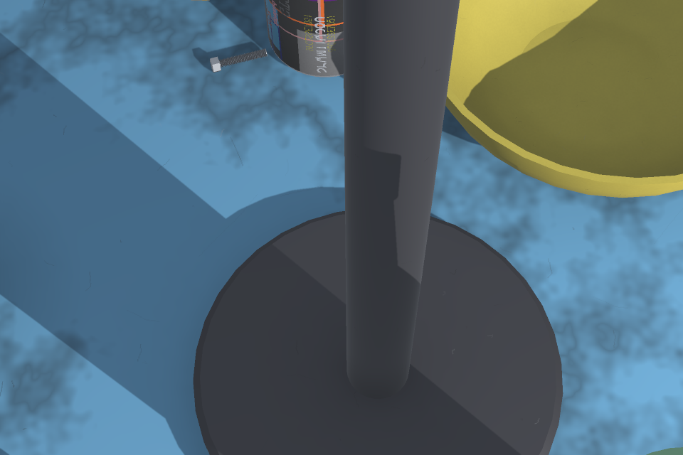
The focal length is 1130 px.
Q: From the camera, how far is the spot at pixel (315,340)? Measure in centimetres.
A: About 44.1 cm.
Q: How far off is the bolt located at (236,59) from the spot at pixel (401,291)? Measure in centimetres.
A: About 20.7 cm.
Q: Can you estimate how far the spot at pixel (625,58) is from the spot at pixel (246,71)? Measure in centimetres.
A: About 17.2 cm.
